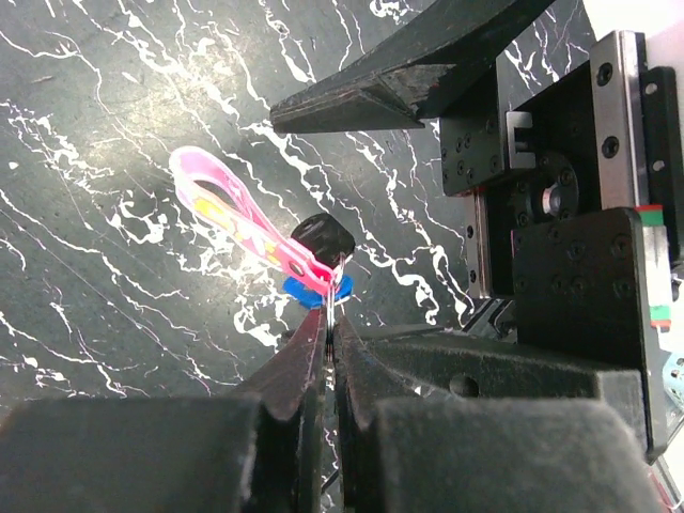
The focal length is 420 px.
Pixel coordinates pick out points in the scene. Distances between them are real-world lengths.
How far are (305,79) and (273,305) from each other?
20.4 cm

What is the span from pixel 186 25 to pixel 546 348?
332 mm

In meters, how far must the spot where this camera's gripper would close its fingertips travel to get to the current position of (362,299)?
0.287

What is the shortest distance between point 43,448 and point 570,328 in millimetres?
130

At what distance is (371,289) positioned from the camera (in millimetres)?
436

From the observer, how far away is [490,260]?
0.182 m

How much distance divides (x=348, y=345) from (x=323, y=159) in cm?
30.7

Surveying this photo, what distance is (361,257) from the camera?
42.4cm

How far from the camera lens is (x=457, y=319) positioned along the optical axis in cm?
49.7

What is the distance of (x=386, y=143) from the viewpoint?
16.17 inches

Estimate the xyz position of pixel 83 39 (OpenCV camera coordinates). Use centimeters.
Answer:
(-17.7, -15.6, 29.3)

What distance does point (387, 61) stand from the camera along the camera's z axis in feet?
0.480

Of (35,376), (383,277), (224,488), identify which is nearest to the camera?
(224,488)

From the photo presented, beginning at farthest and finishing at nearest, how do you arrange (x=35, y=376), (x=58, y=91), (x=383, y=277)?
1. (x=383, y=277)
2. (x=35, y=376)
3. (x=58, y=91)

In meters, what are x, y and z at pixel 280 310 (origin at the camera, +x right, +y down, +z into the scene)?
(-0.051, 0.048, 0.398)

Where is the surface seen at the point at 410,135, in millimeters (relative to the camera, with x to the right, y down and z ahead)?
(77, -125, 421)

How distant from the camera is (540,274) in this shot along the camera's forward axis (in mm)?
134

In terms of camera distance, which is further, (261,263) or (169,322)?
(261,263)

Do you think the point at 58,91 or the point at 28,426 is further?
the point at 58,91

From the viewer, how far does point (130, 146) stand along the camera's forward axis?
31.8 cm

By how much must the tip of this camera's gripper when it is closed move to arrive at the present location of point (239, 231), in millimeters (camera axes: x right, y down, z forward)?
(-35, -30, 13)

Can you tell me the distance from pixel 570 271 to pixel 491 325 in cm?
42.9

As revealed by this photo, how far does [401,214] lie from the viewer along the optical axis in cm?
43.4

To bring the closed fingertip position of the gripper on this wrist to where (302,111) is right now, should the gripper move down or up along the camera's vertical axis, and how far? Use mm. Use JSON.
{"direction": "up", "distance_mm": 78}

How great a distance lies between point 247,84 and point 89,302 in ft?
0.710

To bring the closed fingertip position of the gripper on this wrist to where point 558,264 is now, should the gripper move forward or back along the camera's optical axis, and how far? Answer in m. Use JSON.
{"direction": "back", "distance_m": 0.023}
